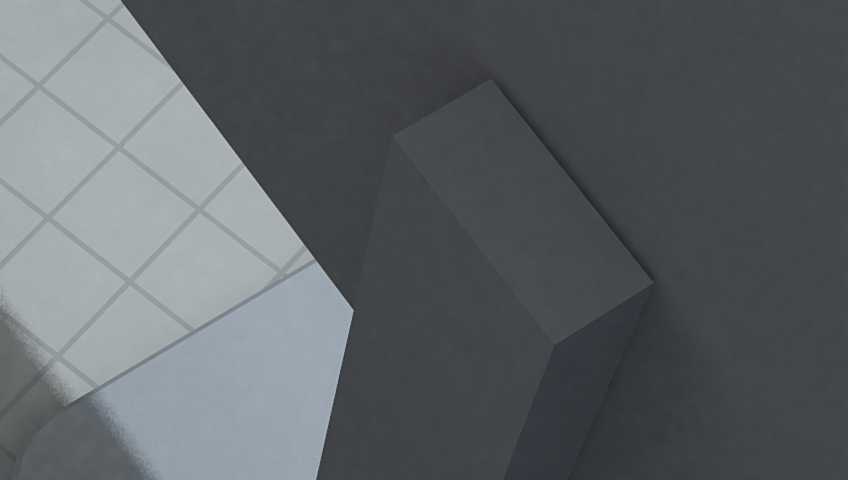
Pixel (x=556, y=313) or pixel (x=179, y=364), farther from camera?
Measured from the camera, the farther of pixel (x=556, y=313) and pixel (x=179, y=364) is pixel (x=179, y=364).
distance camera pixel (x=199, y=447)
A rough figure will do.
Pixel (x=199, y=447) has a depth from the camera of 817mm.
Give me the depth of pixel (x=312, y=268). A rough figure will do.
Pixel (x=312, y=268) appears at a camera distance of 847mm.
Guess how far pixel (x=507, y=334) is from the lens. A rough figure will do.
By my estimate, pixel (x=507, y=334) is 564mm from the camera.
Tell me the distance from the viewpoint to pixel (x=442, y=72). A rough figure will do.
Pixel (x=442, y=72) lies at roughly 594mm from the camera.
What is the Euclidean distance between pixel (x=505, y=197) and pixel (x=312, y=268)? A rough figure will do.
distance from pixel (x=505, y=197) to pixel (x=312, y=268) is roughly 293mm
